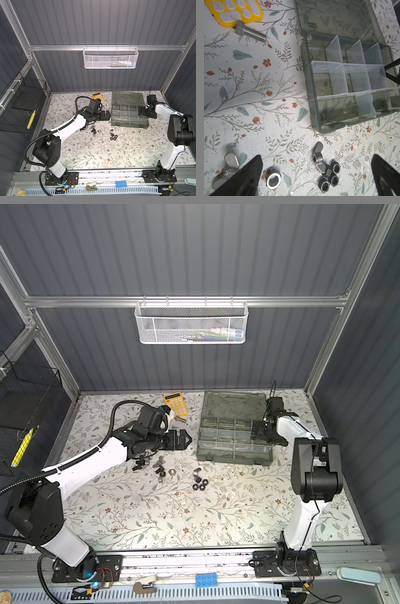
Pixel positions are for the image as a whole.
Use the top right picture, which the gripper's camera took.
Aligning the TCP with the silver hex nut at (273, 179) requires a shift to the left.
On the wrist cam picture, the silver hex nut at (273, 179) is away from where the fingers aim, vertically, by 0.12 metres down.
